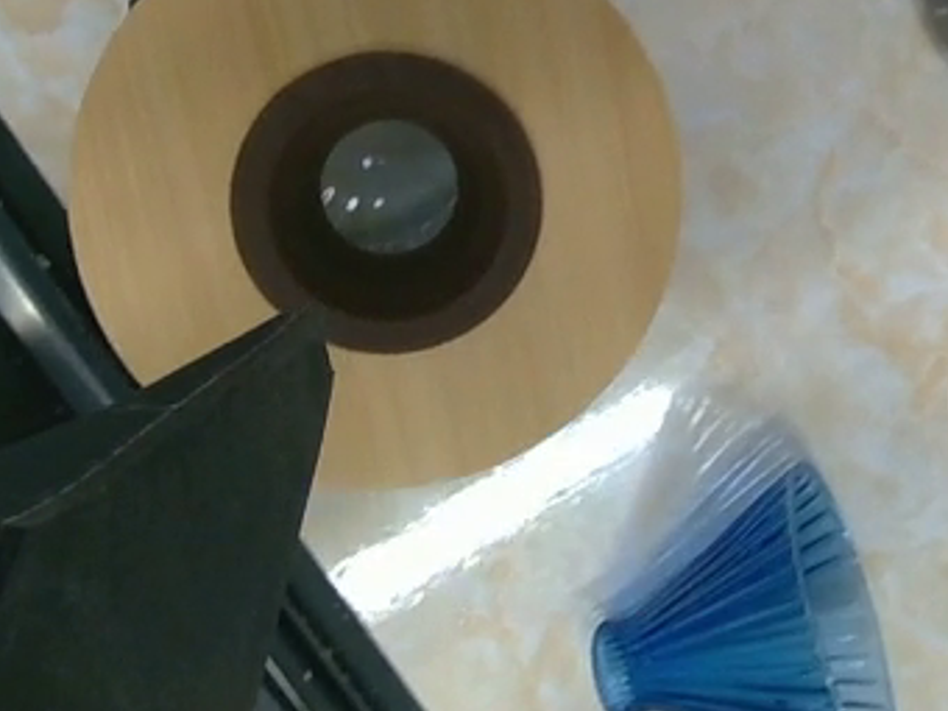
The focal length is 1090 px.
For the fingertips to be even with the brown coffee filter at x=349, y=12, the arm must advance 80 mm.
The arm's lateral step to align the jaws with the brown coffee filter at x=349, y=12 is 55 mm left.
